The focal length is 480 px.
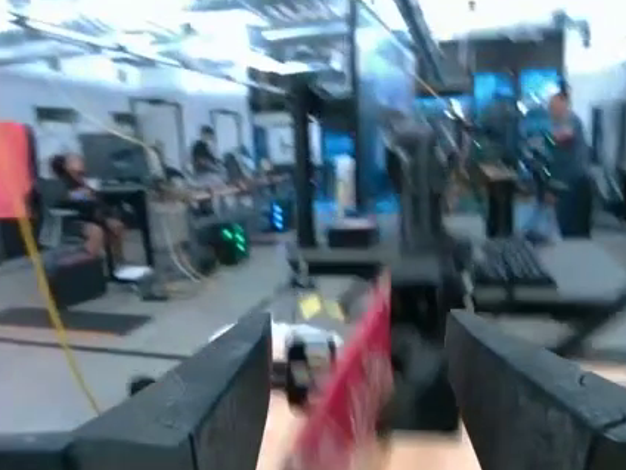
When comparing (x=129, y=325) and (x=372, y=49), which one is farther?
(x=129, y=325)

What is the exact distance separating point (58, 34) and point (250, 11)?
6.362 feet

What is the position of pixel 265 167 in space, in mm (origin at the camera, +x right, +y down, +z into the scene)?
(-562, -787, 5704)

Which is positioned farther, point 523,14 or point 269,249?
point 269,249

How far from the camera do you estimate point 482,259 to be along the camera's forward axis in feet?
3.869

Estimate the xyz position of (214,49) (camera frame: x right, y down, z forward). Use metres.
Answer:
(-1.086, -2.052, 5.394)

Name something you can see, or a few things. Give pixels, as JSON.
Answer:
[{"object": "bag", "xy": [347, 379]}]

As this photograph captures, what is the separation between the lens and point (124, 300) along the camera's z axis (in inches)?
168.78

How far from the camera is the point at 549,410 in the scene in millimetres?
68

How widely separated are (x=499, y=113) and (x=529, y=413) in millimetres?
4582

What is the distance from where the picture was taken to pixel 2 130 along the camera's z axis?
467.0 cm

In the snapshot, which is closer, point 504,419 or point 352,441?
point 504,419

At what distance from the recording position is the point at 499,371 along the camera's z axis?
0.271 feet

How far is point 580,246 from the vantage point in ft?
4.572

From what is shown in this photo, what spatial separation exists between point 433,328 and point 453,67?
4979 mm

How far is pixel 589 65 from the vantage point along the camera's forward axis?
15.139ft

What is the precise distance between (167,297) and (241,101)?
250.0 cm

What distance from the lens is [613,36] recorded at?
4527mm
